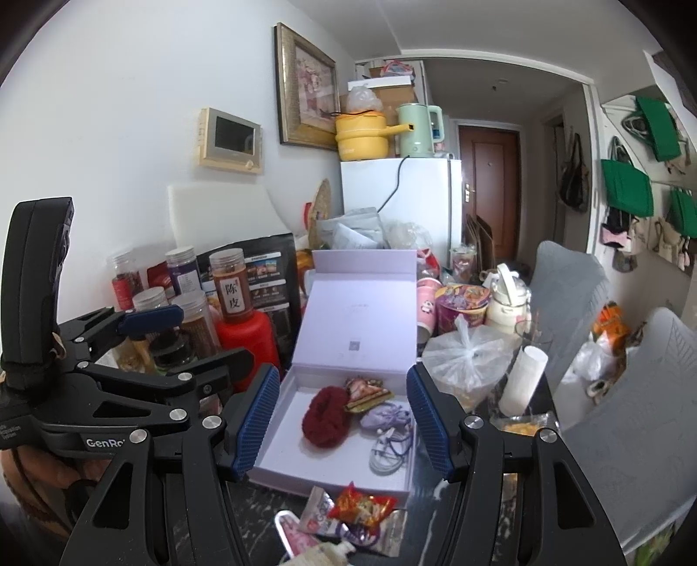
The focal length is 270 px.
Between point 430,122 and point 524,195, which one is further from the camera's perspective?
point 524,195

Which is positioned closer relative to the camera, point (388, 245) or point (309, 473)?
point (309, 473)

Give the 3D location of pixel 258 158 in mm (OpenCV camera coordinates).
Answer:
(-241, -396, 666)

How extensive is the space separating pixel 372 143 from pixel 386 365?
898 mm

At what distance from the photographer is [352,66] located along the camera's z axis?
4.002 ft

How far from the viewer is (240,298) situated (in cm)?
41.9

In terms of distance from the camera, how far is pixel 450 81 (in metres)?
1.635

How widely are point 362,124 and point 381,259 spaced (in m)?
0.700

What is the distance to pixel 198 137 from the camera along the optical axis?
1.562ft

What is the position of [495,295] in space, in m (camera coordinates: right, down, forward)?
(0.330, -0.005, 0.512)

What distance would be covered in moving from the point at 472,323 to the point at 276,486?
1.607ft

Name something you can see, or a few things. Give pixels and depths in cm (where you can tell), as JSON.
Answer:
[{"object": "coiled white cable", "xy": [388, 449]}, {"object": "lilac drawstring pouch", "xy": [386, 416], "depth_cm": 37.6}, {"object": "embroidered sachet", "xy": [365, 392], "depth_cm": 39.8}, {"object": "dark red fuzzy scrunchie", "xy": [325, 416], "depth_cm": 37.0}, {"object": "open lavender box", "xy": [279, 462], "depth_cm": 33.8}]

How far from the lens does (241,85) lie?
0.555 metres

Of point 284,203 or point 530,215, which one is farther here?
point 530,215

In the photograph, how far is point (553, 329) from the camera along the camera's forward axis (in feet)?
1.846

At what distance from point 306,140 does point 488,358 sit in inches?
35.38

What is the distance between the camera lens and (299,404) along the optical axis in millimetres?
451

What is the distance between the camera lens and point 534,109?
5.766 feet
